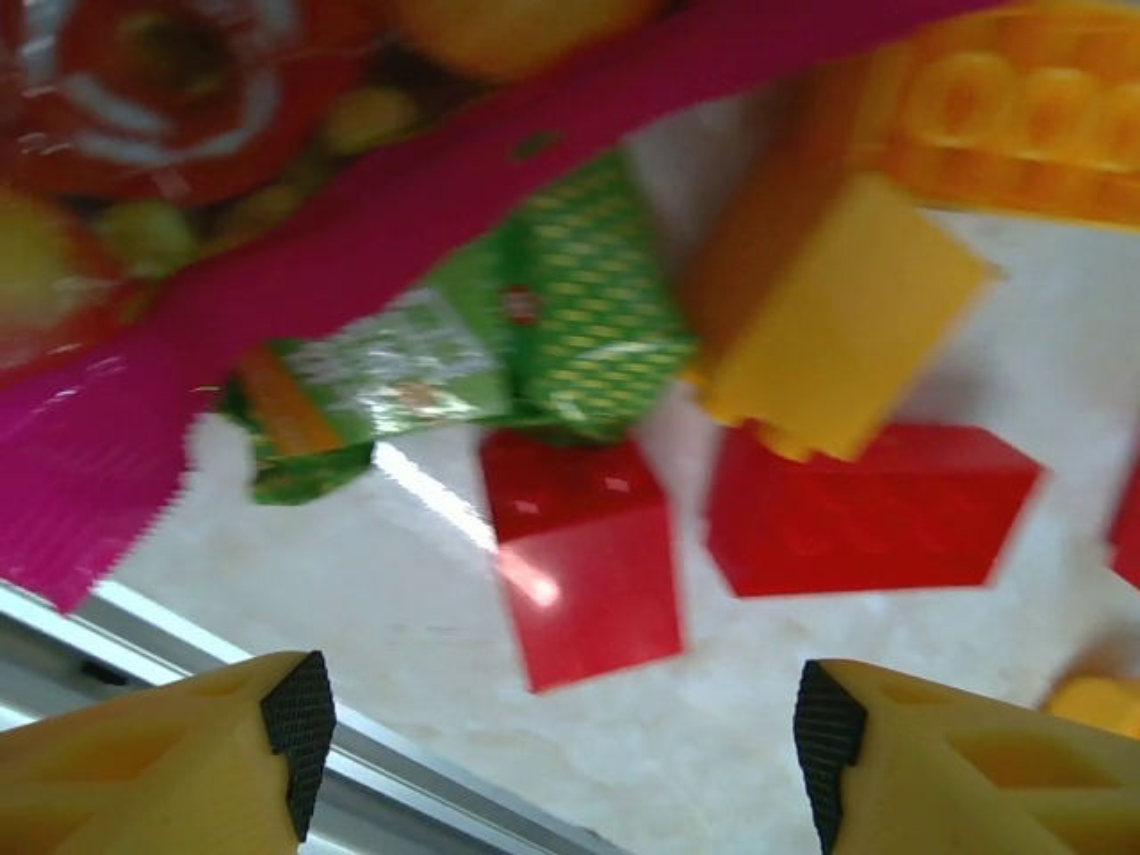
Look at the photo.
**7 cm wide hole, the small red brick at (588,558) pass or not
Reply YES or NO.**
YES.

**Need depth of the candy bag from the camera.**
Approximately 8.7 cm.

**Which object has the greater depth, the bench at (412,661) or the small red brick at (588,558)?**
The bench.

**What's the span of the small red brick at (588,558) along its longest direction?**
Approximately 4.4 cm.

**depth of the yellow-orange brick at (829,312)**
Approximately 10.6 cm.

